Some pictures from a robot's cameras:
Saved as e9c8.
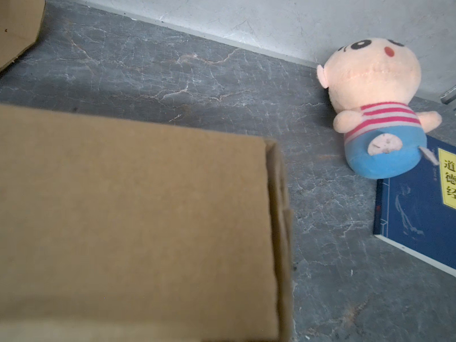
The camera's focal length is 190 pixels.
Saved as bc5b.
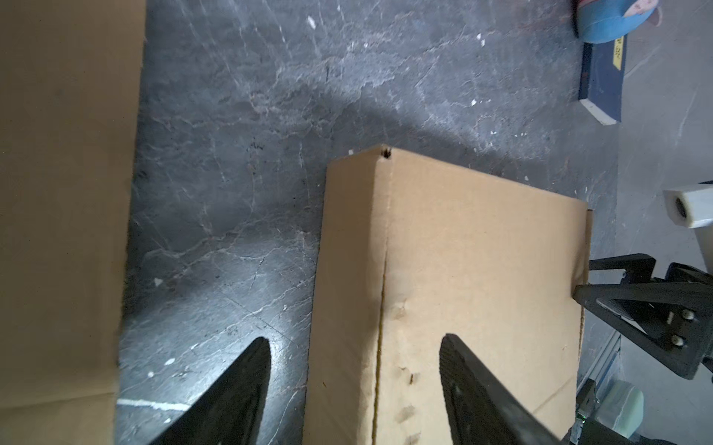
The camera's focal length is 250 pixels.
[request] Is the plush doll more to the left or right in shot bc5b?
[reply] right
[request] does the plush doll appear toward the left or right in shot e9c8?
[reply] right
